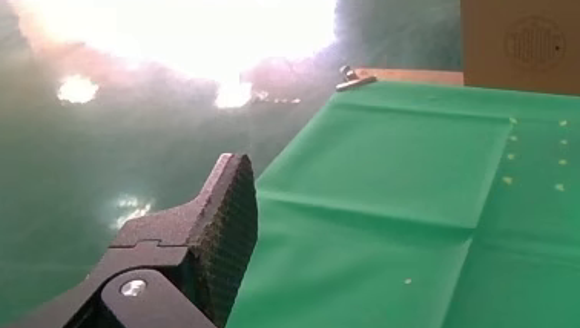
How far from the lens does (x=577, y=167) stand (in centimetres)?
93.4

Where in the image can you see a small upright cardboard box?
(539,39)

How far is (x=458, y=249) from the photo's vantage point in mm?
833

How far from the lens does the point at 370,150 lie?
104.7cm

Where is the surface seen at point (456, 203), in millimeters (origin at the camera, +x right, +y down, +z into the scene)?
(233, 55, 912)

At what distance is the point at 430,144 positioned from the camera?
1.040 m

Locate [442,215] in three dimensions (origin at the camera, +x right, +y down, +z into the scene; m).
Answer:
(0.209, 0.071, 0.896)

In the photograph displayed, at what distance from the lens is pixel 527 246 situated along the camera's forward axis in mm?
819

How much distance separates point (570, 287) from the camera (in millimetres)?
751

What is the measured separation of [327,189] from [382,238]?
0.140 metres

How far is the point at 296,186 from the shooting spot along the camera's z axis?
0.996m

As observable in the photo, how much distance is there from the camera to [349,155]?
1.044 m
